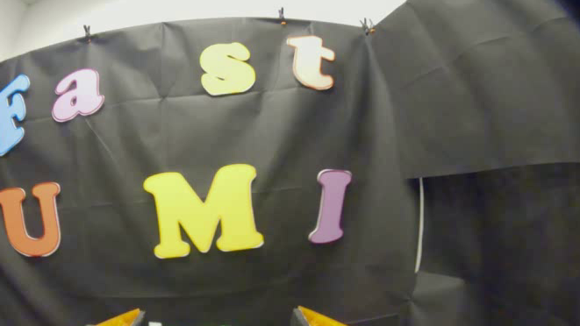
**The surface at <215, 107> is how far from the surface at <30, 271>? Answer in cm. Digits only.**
95.4

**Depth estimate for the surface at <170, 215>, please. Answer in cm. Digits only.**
78.4

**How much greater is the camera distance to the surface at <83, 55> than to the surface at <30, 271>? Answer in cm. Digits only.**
16.4

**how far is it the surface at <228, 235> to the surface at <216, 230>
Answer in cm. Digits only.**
4.3

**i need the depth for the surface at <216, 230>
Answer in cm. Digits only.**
82.7

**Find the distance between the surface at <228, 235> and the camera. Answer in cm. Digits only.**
83.3

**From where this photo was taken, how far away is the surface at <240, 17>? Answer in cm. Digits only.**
95.6

